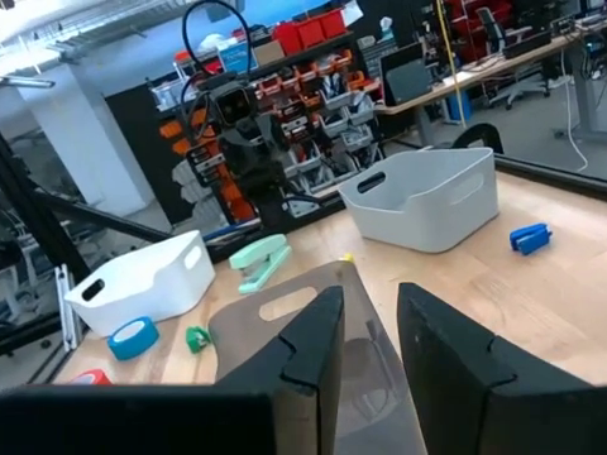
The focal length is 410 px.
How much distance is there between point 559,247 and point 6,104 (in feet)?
18.263

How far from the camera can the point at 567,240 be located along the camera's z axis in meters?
0.397

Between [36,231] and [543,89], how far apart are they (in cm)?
478.2

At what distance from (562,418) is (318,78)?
239.3cm

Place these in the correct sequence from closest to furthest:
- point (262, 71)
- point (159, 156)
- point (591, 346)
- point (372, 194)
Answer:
1. point (591, 346)
2. point (372, 194)
3. point (262, 71)
4. point (159, 156)

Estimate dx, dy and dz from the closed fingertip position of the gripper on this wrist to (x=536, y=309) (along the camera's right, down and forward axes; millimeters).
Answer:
(179, 49, 222)

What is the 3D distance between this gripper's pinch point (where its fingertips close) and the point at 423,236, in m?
0.391

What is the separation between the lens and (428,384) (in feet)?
0.262

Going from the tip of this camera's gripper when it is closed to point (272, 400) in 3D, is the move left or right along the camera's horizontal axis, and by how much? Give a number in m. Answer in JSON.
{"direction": "left", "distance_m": 0.020}

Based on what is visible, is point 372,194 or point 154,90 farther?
point 154,90

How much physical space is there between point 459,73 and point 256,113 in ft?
7.336

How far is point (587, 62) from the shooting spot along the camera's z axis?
256.2cm

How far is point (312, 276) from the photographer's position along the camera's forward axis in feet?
1.223

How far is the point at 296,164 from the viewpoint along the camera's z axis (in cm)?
231.6

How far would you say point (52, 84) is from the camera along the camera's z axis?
14.439ft

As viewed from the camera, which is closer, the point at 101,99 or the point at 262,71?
the point at 262,71

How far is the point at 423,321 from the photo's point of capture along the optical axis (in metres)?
0.081

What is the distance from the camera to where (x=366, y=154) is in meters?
2.370

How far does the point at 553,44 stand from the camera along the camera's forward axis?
2.371m

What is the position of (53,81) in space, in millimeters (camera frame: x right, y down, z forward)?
(-2626, -1542, 4471)

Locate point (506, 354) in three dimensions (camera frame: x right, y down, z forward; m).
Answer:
(0.033, 0.021, 0.064)

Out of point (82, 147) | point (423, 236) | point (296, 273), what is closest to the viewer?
point (423, 236)

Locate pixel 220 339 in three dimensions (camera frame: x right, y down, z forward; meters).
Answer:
(-0.072, 0.098, 0.364)

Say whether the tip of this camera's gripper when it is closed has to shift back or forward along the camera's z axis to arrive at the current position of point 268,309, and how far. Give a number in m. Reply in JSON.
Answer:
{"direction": "forward", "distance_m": 0.273}

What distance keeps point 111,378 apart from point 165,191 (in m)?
4.333

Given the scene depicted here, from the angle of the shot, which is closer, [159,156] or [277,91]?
[277,91]

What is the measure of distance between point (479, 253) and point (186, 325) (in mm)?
395
